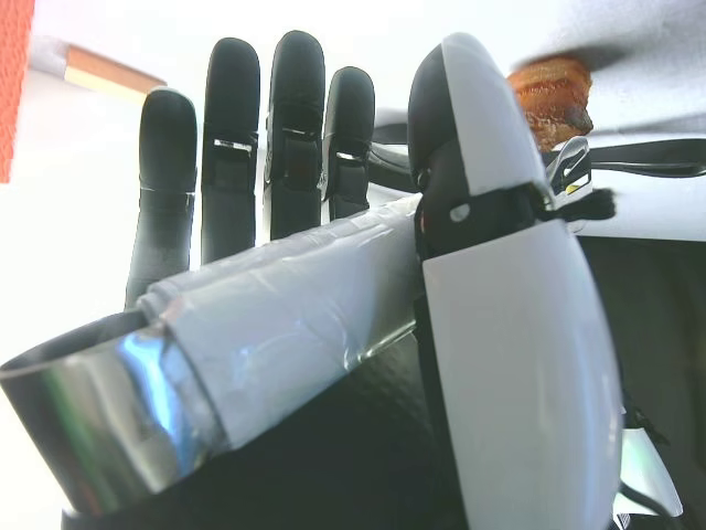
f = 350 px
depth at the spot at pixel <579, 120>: 0.17 m
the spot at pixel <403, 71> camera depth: 0.21 m
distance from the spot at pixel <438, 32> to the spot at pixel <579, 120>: 0.08 m
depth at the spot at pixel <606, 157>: 0.23 m
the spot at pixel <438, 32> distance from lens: 0.17 m
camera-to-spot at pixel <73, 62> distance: 0.23 m
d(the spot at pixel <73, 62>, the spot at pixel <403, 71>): 0.23 m
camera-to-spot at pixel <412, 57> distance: 0.20 m
